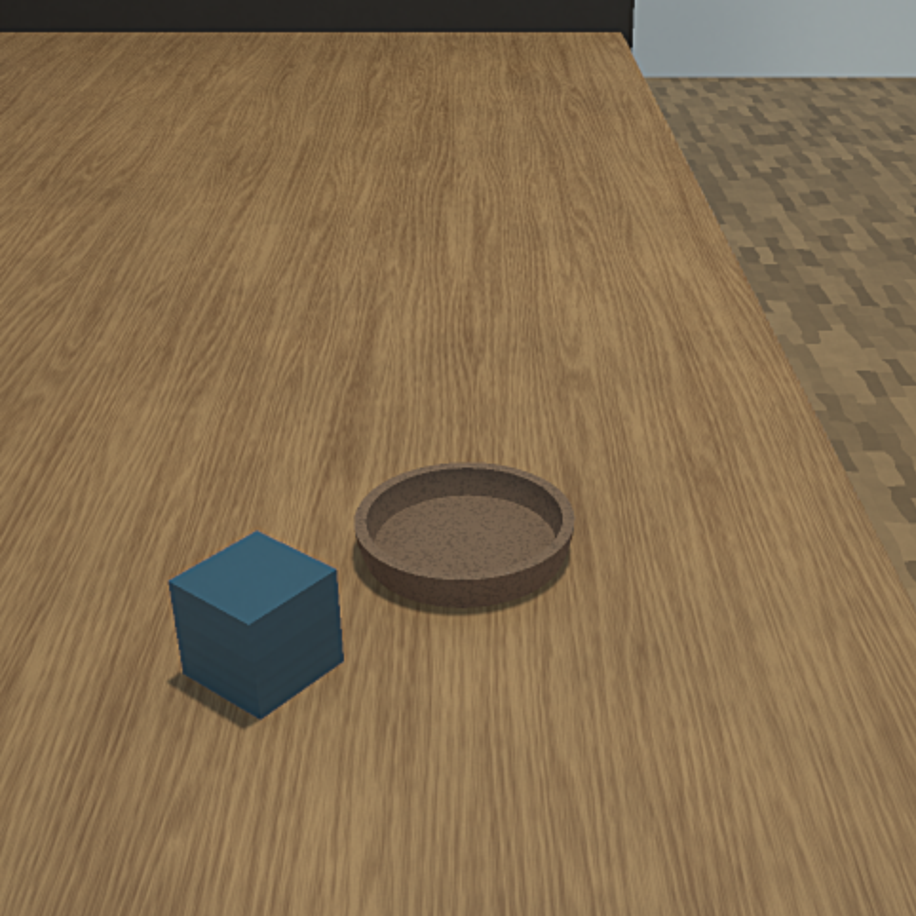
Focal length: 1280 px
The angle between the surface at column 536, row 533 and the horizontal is 0°.
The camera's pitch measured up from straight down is 60°.
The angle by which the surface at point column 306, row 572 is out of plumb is 89°.
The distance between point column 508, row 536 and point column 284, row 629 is 107 mm.
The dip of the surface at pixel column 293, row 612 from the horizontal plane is 90°.
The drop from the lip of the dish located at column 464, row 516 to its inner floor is 11 mm.
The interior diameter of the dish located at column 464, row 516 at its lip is 67 mm.
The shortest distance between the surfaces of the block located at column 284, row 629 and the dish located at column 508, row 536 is 33 mm.
